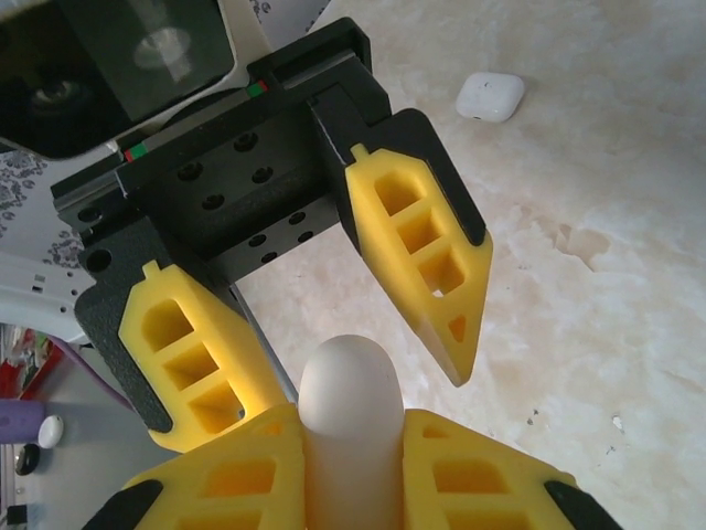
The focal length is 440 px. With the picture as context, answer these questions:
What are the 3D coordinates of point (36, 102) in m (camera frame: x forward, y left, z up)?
(0.067, 0.049, 0.026)

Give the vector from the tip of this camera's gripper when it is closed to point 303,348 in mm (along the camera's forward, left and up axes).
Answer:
(364, 52, -47)

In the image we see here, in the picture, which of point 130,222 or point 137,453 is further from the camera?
point 137,453

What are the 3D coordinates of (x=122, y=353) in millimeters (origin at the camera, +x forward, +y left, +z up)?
(100, 54, -20)

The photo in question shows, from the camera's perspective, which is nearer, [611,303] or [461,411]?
[611,303]

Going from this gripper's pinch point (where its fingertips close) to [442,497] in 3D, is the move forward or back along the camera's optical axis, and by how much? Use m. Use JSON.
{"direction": "back", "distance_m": 0.033}

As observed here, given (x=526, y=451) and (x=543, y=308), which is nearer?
(x=526, y=451)

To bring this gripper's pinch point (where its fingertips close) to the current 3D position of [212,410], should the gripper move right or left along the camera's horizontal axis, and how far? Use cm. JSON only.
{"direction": "left", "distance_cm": 3.5}

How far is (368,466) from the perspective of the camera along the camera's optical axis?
0.08 meters

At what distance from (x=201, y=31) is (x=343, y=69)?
0.06 m

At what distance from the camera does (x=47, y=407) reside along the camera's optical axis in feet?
2.46

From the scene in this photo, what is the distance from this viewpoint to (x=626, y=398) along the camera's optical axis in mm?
283

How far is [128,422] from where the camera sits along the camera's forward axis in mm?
598

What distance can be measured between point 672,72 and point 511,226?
0.16 m

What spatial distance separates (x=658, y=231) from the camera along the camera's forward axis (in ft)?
0.99

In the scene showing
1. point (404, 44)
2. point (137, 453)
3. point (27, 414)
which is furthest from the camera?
point (27, 414)

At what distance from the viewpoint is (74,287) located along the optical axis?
434 mm

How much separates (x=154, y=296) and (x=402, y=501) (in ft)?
0.23

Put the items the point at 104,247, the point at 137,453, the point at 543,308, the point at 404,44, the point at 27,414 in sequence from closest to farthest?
1. the point at 104,247
2. the point at 543,308
3. the point at 404,44
4. the point at 137,453
5. the point at 27,414

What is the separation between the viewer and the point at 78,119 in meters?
0.08

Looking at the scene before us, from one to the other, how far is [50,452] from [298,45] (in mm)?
832

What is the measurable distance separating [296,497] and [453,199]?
79 millimetres

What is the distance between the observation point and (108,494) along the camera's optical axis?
1.876ft

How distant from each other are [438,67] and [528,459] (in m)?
0.47

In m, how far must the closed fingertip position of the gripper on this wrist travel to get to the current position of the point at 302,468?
0.02

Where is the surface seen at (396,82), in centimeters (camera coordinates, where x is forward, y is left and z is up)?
(49.8, -5.0, 21.5)

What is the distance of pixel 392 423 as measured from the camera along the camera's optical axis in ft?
0.26
